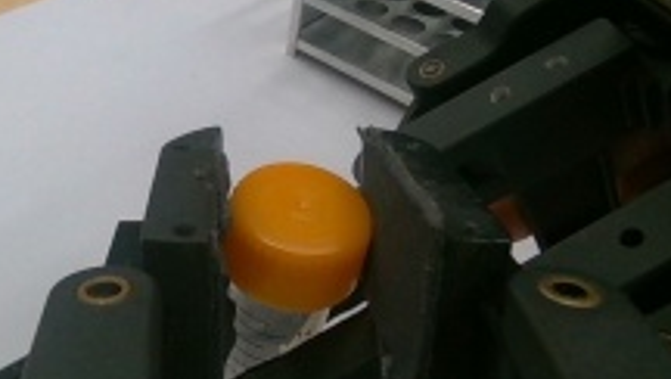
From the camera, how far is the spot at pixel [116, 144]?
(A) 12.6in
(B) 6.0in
A
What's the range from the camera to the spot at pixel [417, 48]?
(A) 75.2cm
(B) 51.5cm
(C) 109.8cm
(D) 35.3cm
D
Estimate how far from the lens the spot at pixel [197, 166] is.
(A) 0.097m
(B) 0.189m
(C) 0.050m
A
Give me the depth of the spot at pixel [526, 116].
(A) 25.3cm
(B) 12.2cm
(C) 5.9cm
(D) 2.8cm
B
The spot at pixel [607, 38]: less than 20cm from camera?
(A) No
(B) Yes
B
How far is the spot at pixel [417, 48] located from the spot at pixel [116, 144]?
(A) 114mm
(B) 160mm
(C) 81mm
B
